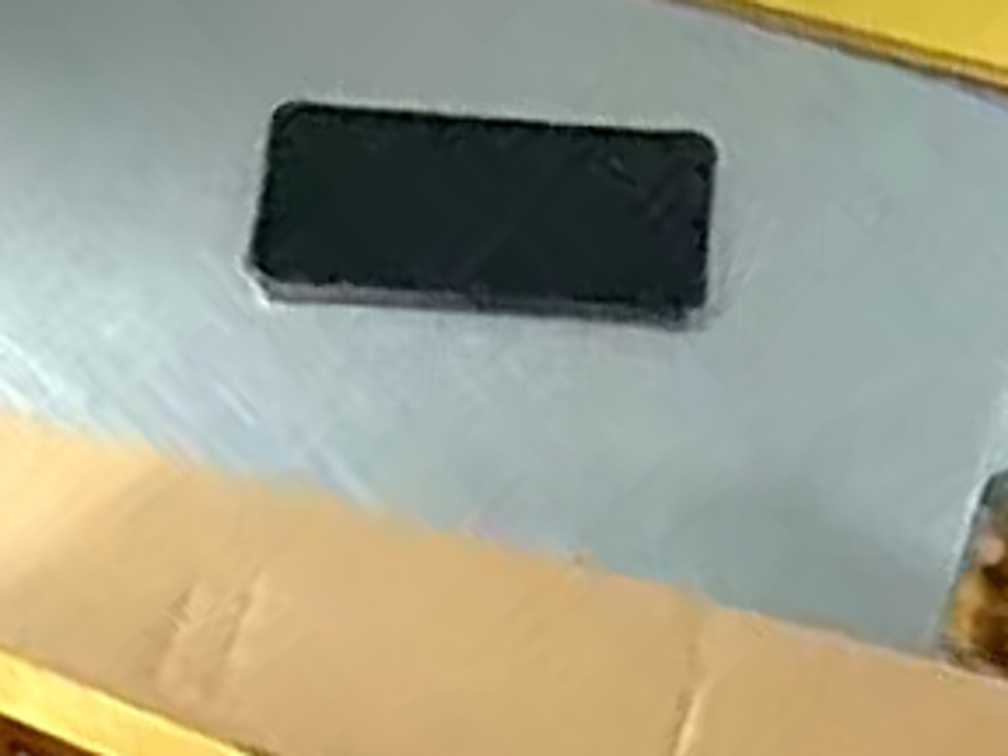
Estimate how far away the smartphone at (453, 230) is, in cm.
69.0
